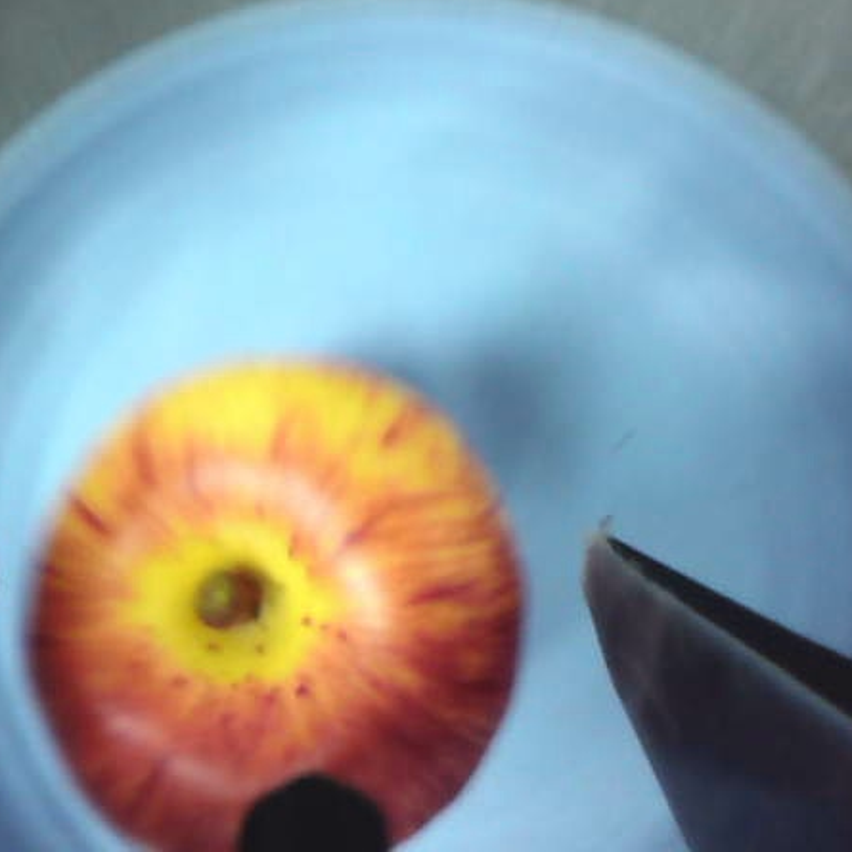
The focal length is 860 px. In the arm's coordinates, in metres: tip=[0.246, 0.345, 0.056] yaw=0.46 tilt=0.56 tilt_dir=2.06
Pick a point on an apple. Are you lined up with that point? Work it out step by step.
Apple: pixel (272, 621)
Going straight down, the gripper lands at: (299, 556)
Offset right in the picture ~ -0.004 m
Offset up in the picture ~ -0.008 m
Picture right, in the arm's axes = (cos(yaw), sin(yaw)) = (cos(0.46), sin(0.46)) = (0.896, 0.444)
Picture up, in the arm's axes = (-sin(yaw), cos(yaw)) = (-0.444, 0.896)
Move = offset right * picture right + offset up * picture up = -0.004 * (0.896, 0.444) + (-0.008) * (-0.444, 0.896) = (0.000, -0.009) m
New position = tip + move = (0.246, 0.345) + (0.000, -0.009) = (0.246, 0.336) m
Distance to move = sqrt(0.000**2 + (-0.009)**2) = 0.009 m
Lined up (within 0.02 m)? 0.009 < 0.02, so yes
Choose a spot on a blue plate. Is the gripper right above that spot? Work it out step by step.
Blue plate: pixel (514, 203)
Going straight down, the gripper lands at: (299, 556)
Offset right in the picture ~ 0.043 m
Offset up in the picture ~ 0.073 m
Picture right, in the arm's axes = (cos(yaw), sin(yaw)) = (cos(0.46), sin(0.46)) = (0.896, 0.444)
Picture up, in the arm's axes = (-sin(yaw), cos(yaw)) = (-0.444, 0.896)
Move = offset right * picture right + offset up * picture up = 0.043 * (0.896, 0.444) + 0.073 * (-0.444, 0.896) = (0.006, 0.084) m
New position = tip + move = (0.246, 0.345) + (0.006, 0.084) = (0.252, 0.429) m
Distance to move = sqrt(0.006**2 + 0.084**2) = 0.084 m
Lined up (within 0.02 m)? 0.084 >= 0.02, so no
